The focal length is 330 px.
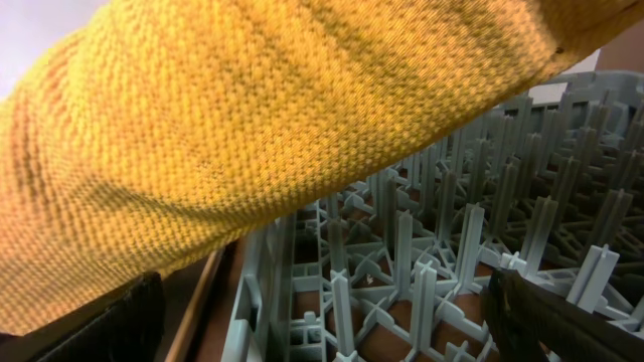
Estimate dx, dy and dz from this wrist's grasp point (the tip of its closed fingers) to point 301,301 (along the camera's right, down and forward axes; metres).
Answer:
(-0.015, 0.070, 0.187)

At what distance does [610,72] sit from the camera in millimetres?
430

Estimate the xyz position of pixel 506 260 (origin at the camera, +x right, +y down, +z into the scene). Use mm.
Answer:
(161, 70, 279)

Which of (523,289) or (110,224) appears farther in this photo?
(110,224)

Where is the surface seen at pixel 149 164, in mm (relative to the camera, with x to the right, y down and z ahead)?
(-59, -5, 112)

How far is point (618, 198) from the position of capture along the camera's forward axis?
0.23 meters

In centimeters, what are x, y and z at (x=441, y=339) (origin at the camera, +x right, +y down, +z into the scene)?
(9.1, 11.9, 24.2)

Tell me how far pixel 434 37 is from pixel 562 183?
27.9cm

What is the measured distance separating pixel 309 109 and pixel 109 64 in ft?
0.22

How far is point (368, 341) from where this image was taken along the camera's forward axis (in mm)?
245

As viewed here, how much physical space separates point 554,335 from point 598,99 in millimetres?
516

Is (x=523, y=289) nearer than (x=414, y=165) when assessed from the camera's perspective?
Yes

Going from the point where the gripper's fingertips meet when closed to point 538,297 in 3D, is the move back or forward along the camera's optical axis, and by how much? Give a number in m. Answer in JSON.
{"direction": "back", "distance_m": 0.021}

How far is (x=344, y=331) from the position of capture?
0.720 feet

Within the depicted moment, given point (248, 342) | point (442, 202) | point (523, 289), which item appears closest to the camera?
point (523, 289)

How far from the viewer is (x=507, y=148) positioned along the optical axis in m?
0.42

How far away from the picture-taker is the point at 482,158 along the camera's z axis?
33.2cm

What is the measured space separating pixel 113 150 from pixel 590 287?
0.29 meters

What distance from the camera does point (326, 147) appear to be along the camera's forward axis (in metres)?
0.11

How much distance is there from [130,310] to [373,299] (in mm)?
222

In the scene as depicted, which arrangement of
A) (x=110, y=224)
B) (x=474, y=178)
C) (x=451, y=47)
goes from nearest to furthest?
(x=451, y=47) < (x=110, y=224) < (x=474, y=178)

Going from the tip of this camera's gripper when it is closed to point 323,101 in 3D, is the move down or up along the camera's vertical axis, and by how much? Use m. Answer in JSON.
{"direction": "up", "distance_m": 0.060}

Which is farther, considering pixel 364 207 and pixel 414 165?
pixel 414 165

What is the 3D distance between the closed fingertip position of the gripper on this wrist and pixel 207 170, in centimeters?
5.7

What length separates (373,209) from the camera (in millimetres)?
378

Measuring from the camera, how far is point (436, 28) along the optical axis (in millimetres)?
97

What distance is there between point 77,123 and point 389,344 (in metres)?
0.24
